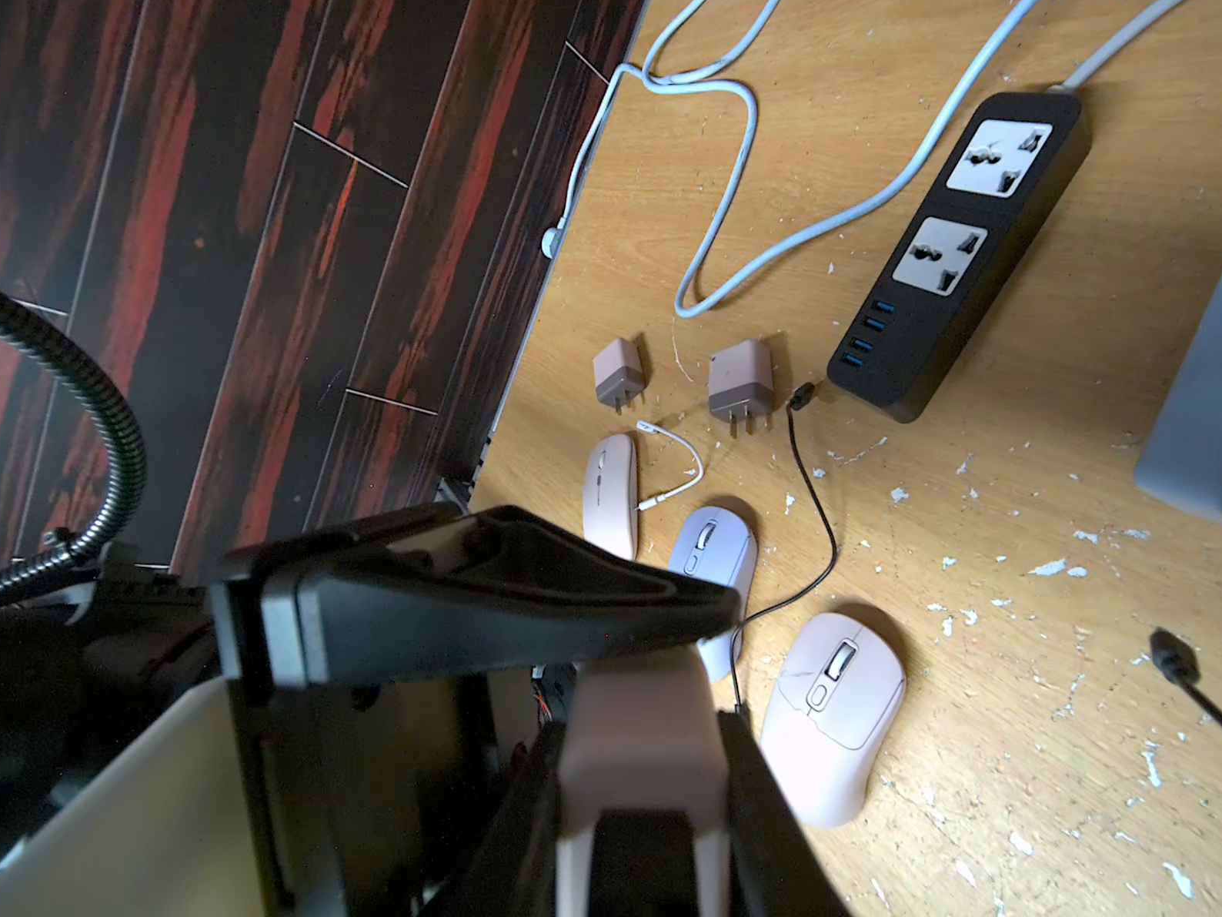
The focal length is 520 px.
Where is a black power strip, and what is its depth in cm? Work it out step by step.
Position in the image: (1013, 161)
Edge pixels: (915, 215), (1009, 274)
Size in the image = sqrt((1009 - 915)^2 + (274 - 215)^2) = 111 px
True size ≈ 5.5 cm
Depth = focal length * true size / size in the image = 520 * 5.5 / 111 = 25.8 cm
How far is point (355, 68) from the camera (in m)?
0.51
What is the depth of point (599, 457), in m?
0.46
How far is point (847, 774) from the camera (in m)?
0.26
